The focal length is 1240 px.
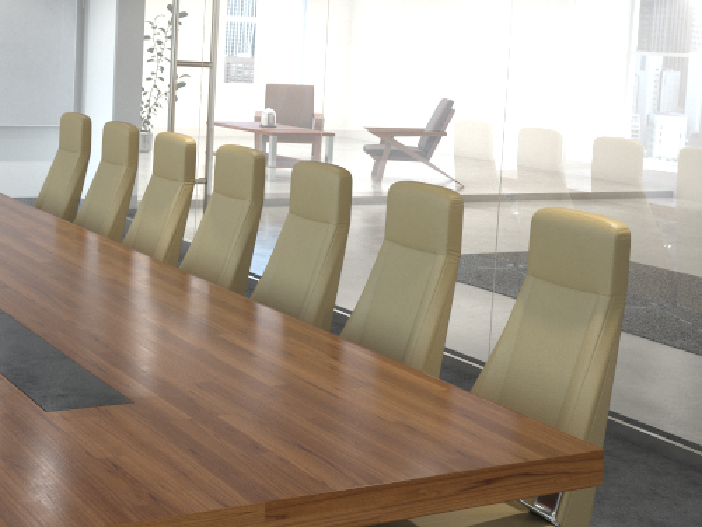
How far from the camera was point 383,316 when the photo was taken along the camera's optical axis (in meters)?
5.10

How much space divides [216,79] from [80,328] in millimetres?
6174

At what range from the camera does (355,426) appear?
11.4ft

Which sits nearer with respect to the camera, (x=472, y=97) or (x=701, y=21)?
(x=701, y=21)

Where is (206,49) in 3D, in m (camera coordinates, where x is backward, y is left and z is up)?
(-10.44, 1.23, 1.82)

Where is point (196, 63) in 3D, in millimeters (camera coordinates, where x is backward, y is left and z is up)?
(-10606, 1332, 1725)

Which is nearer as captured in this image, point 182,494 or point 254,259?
point 182,494

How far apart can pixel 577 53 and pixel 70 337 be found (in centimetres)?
358

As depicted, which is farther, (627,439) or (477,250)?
(477,250)

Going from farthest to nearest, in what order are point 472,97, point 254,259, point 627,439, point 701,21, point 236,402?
1. point 254,259
2. point 472,97
3. point 627,439
4. point 701,21
5. point 236,402

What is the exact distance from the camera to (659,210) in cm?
632

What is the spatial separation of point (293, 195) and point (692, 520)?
2241 millimetres

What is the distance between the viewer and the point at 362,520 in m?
3.04

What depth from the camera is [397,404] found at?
12.2ft

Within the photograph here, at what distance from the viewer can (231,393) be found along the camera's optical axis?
12.2 ft

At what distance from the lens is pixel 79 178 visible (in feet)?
26.8

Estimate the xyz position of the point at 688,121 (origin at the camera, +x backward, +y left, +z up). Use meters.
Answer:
(-6.13, -1.63, 0.69)

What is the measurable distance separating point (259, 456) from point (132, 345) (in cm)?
116

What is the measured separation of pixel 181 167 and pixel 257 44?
3.08 m

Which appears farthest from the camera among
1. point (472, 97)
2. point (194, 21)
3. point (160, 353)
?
point (194, 21)

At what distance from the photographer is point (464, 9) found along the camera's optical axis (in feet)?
24.6

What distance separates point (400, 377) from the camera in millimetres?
4032

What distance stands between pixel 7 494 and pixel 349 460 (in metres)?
0.87
